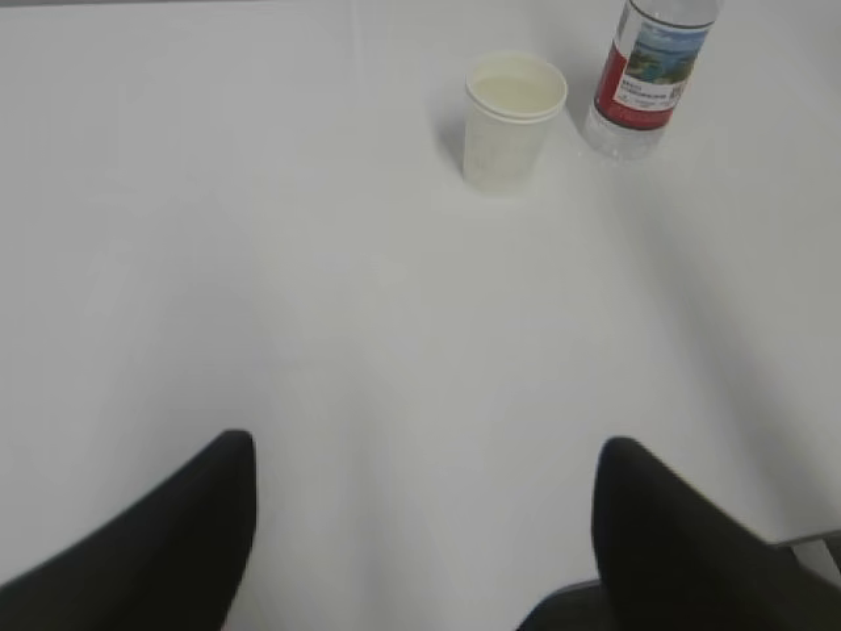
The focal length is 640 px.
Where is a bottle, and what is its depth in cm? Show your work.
Location: (647, 72)
Endpoints: (606, 59), (685, 86)
Size in the image = sqrt((685 - 606)^2 + (86 - 59)^2) = 83 px
Physical size ≈ 6.0 cm
Distance = focal length * physical size / size in the image = 640 * 6.0 / 83 = 46.3 cm
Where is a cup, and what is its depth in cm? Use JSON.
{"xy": [513, 118], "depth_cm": 43.2}
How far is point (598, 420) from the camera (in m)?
0.38
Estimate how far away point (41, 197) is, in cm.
46.4
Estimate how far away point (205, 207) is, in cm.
47.0
